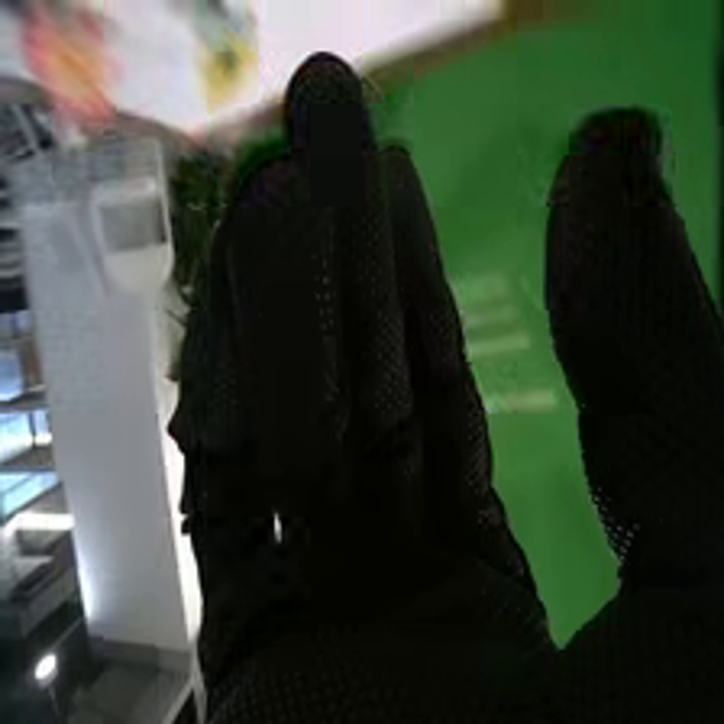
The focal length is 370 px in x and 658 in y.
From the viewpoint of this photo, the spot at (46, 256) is 2.70 metres away.
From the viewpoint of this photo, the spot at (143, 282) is 2.50 metres away.
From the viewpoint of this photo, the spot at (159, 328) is 2.69 metres away.
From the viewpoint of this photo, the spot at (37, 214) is 2.66 metres away.
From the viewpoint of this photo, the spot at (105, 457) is 2.83 metres away.
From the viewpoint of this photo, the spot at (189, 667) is 2.95 metres away.
